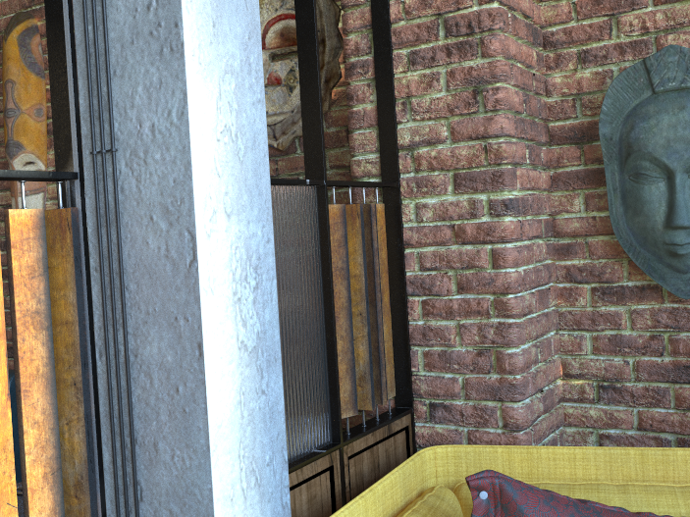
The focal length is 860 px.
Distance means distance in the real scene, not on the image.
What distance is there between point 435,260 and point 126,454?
1173mm

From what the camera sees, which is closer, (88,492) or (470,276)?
(88,492)

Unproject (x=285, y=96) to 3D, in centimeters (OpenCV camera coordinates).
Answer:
(-20, -53, 280)

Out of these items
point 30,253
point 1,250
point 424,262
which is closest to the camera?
point 30,253

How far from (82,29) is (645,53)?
1603 mm

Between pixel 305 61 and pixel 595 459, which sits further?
pixel 595 459

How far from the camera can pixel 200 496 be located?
1201 millimetres

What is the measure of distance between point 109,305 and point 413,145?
1190mm

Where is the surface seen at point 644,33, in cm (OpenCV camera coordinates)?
(78, -59, 234)

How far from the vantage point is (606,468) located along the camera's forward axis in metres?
2.10

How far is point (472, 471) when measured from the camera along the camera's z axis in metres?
2.17

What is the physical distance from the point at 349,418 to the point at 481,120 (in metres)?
1.12

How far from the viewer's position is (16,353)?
120 centimetres

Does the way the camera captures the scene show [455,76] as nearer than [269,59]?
Yes

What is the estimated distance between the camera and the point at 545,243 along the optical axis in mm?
2401

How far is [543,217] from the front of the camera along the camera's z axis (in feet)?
8.01

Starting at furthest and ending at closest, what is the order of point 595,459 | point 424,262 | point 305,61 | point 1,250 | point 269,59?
point 1,250
point 269,59
point 424,262
point 595,459
point 305,61

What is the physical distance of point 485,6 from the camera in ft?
7.12

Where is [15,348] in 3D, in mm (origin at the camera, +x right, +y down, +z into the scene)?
(-472, 130, 1203)

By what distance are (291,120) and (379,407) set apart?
1.01 metres

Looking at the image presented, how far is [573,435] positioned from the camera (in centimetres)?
249

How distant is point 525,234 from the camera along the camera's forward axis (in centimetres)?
225

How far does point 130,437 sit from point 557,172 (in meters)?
1.59
